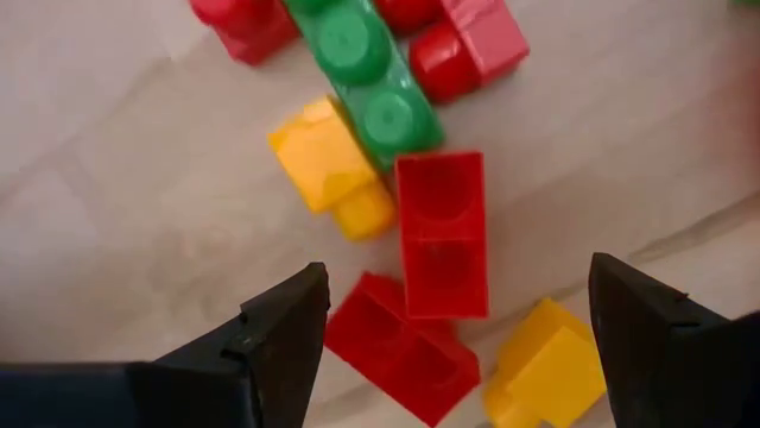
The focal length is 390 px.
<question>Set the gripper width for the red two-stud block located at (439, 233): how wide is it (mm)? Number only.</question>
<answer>32</answer>
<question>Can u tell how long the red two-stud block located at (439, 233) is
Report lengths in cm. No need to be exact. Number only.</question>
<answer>6</answer>
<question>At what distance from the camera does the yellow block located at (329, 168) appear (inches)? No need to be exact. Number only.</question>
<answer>6</answer>
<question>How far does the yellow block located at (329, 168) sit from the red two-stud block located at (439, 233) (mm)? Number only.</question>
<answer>50</answer>
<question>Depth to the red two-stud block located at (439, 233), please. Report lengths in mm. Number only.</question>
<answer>146</answer>
